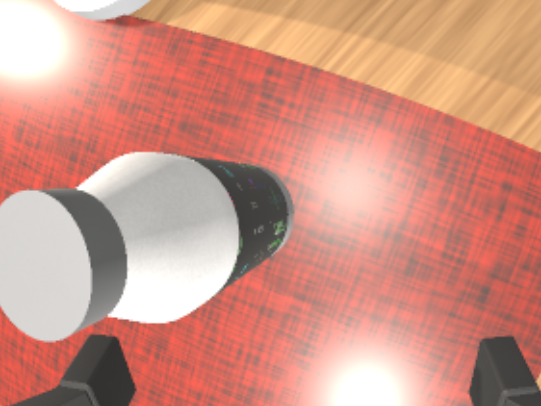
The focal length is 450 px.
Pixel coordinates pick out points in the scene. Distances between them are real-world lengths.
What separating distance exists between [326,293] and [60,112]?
187 mm

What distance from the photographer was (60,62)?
0.251 metres

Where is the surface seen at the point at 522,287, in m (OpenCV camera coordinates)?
(0.124, 0.042, 0.196)

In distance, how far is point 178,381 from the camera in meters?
0.242

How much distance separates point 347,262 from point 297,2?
135 mm

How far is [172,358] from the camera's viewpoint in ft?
0.792

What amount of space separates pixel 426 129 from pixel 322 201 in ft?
0.200

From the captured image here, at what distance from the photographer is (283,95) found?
21.9cm

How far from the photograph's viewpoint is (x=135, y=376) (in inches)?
9.77

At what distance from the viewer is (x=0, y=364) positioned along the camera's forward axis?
0.910 ft

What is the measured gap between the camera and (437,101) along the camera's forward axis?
204 millimetres

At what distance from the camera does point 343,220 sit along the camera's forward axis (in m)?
0.215

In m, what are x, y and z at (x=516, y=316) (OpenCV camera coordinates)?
(0.122, 0.057, 0.197)
